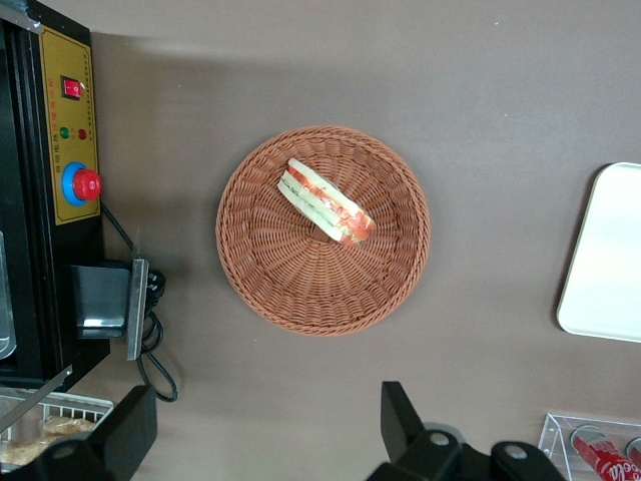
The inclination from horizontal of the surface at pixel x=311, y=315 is 50 degrees.
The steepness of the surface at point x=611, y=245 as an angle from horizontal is 0 degrees.
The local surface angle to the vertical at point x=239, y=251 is 33 degrees.
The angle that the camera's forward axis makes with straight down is 12 degrees.
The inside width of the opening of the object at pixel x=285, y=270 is 273 millimeters.
